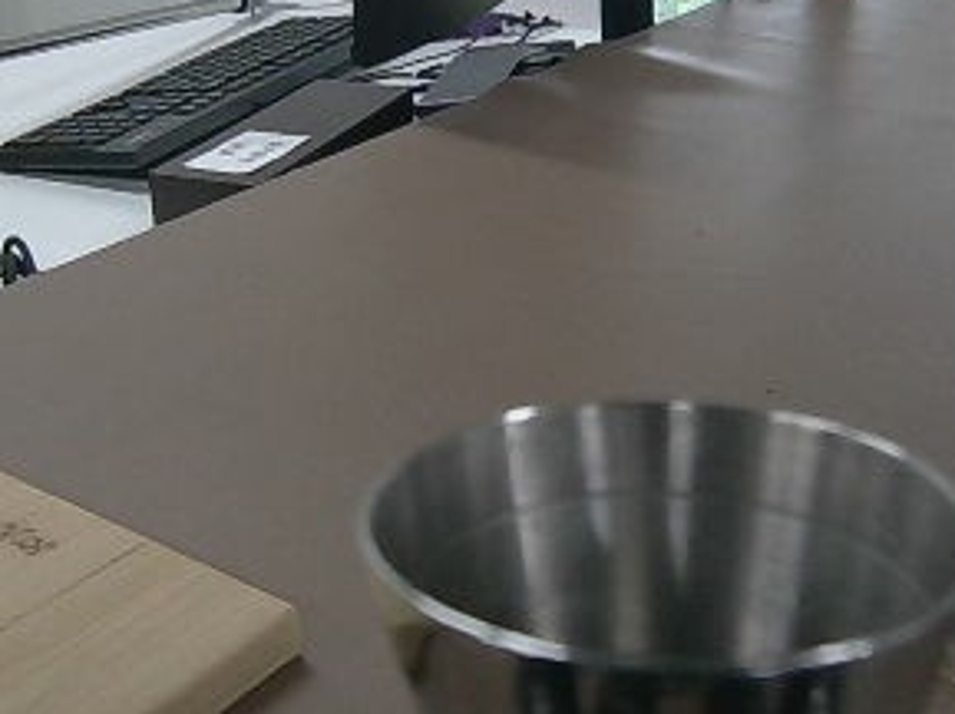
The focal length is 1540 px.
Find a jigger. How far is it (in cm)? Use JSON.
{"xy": [672, 619], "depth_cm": 17.9}
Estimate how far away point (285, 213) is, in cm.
80.4
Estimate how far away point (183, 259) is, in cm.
74.7
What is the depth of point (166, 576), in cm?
46.3
